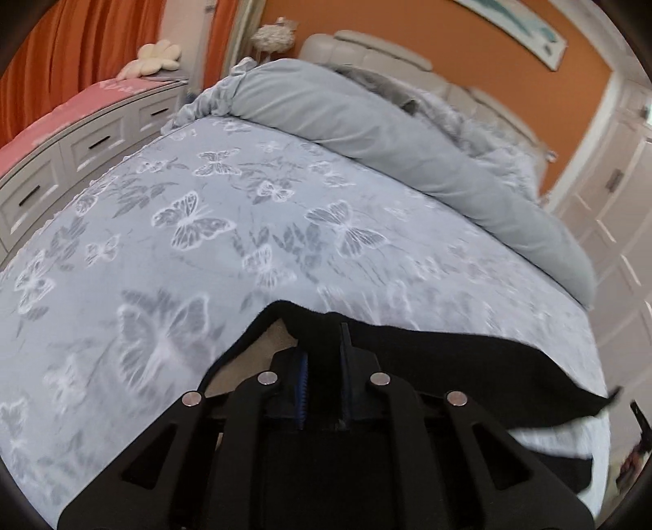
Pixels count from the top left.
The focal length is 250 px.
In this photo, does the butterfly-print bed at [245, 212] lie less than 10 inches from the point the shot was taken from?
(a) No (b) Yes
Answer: a
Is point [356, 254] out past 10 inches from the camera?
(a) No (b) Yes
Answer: b
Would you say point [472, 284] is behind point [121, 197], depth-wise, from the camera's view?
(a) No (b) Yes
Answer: b
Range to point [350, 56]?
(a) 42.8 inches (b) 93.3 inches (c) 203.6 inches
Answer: a
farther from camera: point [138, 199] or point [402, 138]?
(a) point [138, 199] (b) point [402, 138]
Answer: b
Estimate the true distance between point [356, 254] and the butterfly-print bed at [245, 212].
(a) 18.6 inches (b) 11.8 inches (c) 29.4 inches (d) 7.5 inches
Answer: d
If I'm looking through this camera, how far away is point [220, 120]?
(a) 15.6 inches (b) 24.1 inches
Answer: b
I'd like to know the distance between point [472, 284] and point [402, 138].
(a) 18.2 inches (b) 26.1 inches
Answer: a
